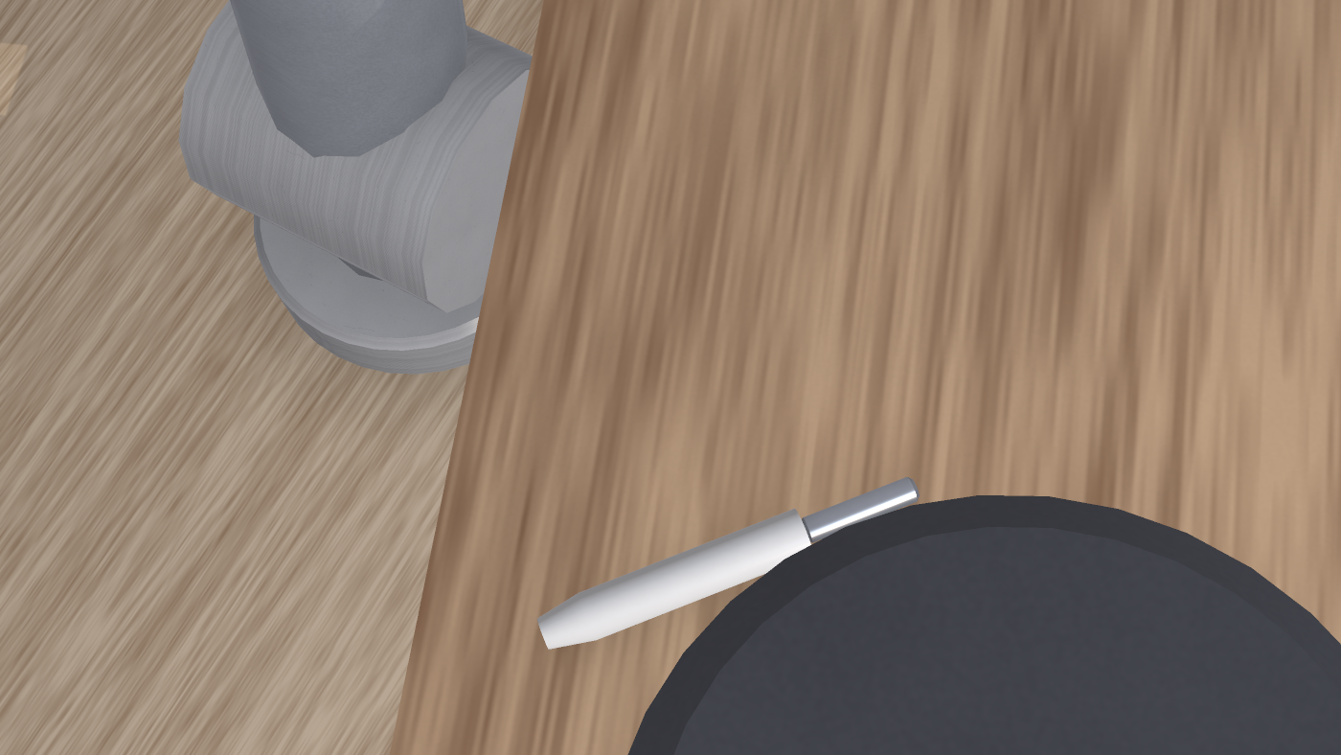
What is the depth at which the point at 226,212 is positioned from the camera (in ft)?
2.802

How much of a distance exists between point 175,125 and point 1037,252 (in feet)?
2.173

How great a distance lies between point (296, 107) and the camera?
681 millimetres

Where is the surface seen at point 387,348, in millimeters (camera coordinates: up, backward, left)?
(13, -786, 122)

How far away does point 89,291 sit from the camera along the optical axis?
844 millimetres

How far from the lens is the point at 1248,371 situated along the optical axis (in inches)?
10.99

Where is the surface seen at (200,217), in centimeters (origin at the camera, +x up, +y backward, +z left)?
(7.5, -85.4, 22.0)

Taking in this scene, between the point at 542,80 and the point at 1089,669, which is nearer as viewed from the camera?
the point at 1089,669

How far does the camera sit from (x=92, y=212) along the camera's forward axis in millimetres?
860

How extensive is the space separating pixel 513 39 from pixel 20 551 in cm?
32.6

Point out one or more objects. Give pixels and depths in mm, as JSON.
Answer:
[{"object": "plug", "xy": [709, 568], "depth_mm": 267}]

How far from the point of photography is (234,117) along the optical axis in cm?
71.6

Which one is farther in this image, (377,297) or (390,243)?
(377,297)

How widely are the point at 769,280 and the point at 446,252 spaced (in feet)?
1.454

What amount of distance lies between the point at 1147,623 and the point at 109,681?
0.696m

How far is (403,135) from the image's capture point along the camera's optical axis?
69.4cm

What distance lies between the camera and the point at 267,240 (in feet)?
2.647

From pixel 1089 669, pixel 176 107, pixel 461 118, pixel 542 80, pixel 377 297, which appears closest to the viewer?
pixel 1089 669
